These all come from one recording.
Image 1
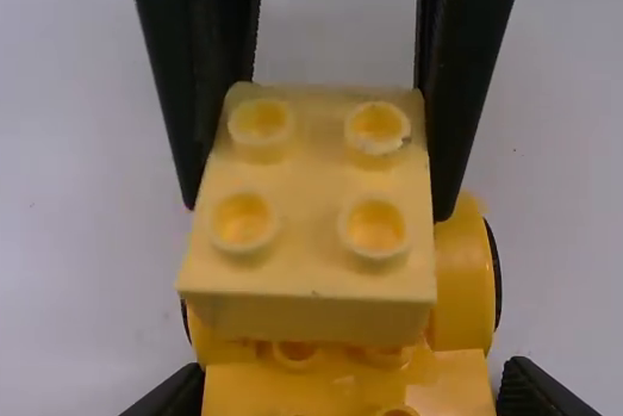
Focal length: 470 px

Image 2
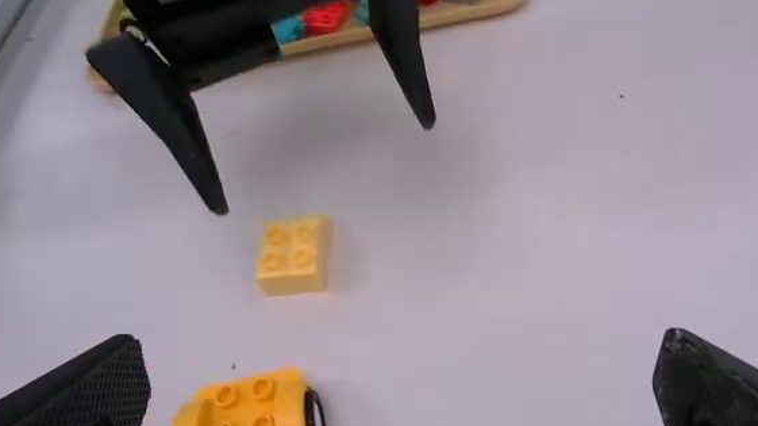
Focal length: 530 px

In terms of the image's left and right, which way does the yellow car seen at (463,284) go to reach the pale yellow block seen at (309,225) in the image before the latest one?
left
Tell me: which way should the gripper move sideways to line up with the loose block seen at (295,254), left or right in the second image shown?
left
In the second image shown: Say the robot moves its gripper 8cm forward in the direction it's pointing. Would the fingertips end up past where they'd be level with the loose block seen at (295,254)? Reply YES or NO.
NO
